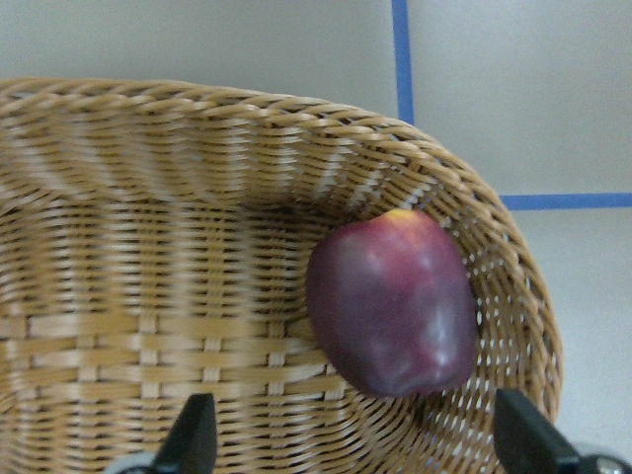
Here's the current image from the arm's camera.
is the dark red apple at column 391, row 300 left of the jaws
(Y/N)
N.
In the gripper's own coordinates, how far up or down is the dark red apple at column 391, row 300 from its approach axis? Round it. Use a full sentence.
The gripper's vertical error to the dark red apple at column 391, row 300, expressed in its own frame, is 3 cm up.
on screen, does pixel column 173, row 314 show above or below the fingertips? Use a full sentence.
Pixel column 173, row 314 appears above the fingertips in the camera image.
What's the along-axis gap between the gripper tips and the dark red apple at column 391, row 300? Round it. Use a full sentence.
Depth-wise, along the approach, the dark red apple at column 391, row 300 lies in front of the fingers by 4 cm.
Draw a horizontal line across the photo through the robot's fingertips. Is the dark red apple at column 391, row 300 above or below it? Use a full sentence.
The dark red apple at column 391, row 300 appears above the robot's fingertips in the photo.
